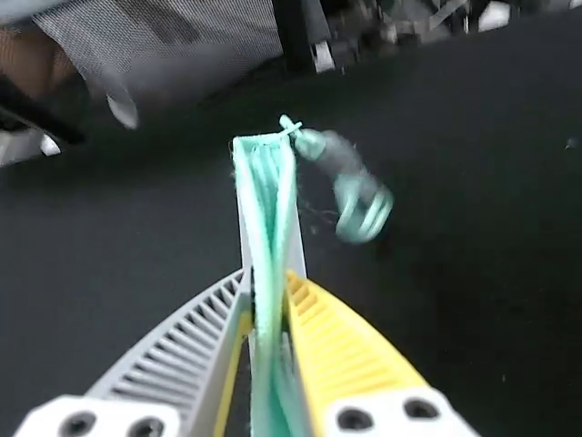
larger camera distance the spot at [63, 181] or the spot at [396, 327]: The spot at [63, 181]
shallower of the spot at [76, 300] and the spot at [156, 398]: The spot at [156, 398]
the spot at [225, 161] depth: 405 mm
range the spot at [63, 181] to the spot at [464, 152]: 398 mm
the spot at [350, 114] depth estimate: 396 mm
